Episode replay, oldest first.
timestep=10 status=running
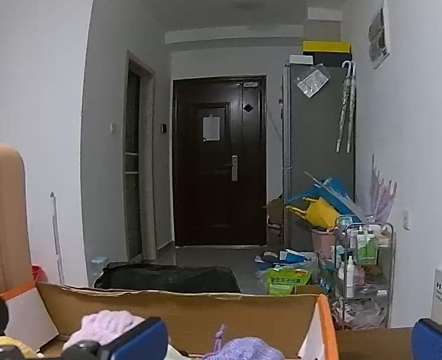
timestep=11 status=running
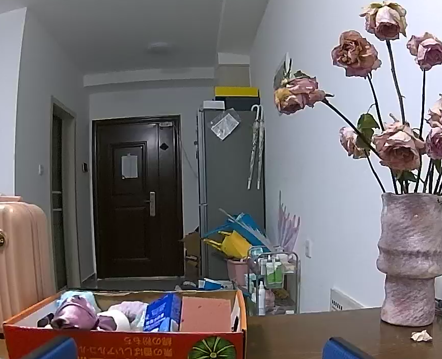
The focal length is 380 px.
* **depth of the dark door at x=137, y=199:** 16 ft
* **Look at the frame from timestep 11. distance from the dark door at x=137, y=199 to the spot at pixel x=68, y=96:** 5 ft
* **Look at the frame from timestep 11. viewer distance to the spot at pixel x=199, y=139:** 10 ft
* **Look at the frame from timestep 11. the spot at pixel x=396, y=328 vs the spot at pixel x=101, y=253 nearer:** The spot at pixel x=396, y=328
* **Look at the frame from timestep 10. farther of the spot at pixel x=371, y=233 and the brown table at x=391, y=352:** The spot at pixel x=371, y=233
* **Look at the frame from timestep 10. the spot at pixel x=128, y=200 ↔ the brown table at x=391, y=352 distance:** 11 ft
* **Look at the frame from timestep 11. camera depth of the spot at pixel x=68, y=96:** 13 ft
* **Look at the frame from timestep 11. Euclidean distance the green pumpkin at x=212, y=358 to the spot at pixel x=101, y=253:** 15 ft
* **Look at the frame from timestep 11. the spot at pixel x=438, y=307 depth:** 2 ft
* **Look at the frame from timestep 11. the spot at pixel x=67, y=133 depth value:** 13 ft
